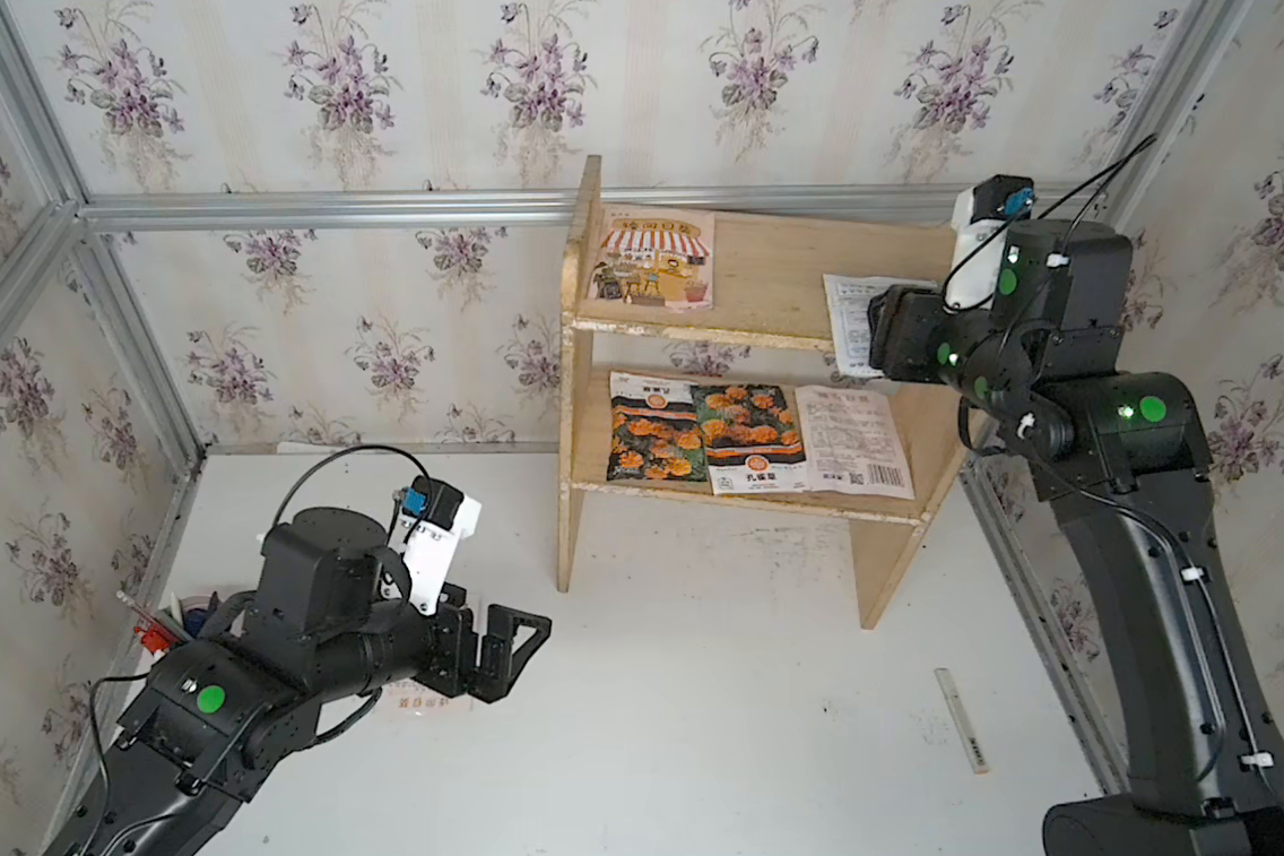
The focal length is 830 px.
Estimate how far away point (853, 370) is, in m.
0.695
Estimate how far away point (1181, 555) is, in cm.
43.7
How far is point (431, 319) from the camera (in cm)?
110.9
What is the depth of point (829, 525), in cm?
113.8
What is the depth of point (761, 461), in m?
0.915
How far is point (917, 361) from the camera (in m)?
0.619
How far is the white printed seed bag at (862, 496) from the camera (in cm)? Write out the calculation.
Real size ≈ 11.2 cm
Opposite edges: (810, 492), (914, 500)
Apparent size = sqrt((914 - 810)^2 + (500 - 492)^2) = 104 px
Depth = focal length * real size / apparent size = 830 * 11.2 / 104 = 89.4 cm
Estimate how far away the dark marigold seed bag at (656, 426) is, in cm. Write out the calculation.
Real size ≈ 11.4 cm
Opposite edges: (608, 426), (705, 426)
Apparent size = 705 - 608 = 97 px
Depth = focal length * real size / apparent size = 830 * 11.4 / 97 = 97.5 cm
